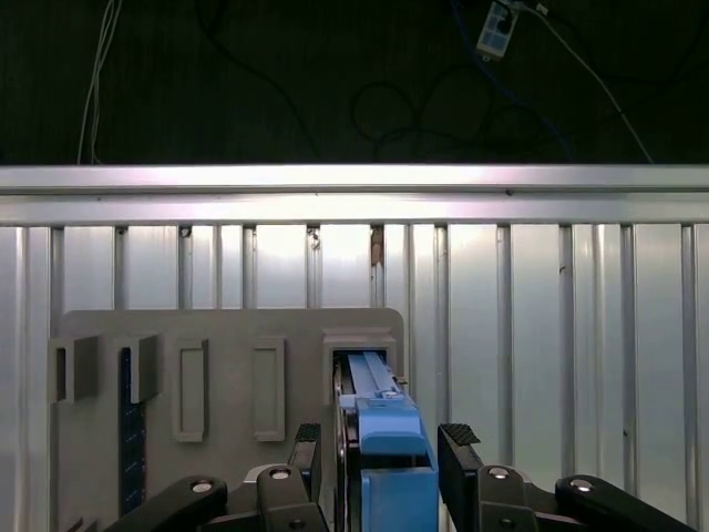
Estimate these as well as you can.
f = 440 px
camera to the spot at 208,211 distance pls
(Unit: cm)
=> 27
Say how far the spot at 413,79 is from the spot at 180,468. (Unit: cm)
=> 108
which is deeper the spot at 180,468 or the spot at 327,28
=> spot at 327,28
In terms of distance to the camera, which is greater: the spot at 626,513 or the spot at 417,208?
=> spot at 417,208
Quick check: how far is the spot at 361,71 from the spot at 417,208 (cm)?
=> 96
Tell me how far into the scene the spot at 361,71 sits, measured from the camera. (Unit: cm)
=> 111
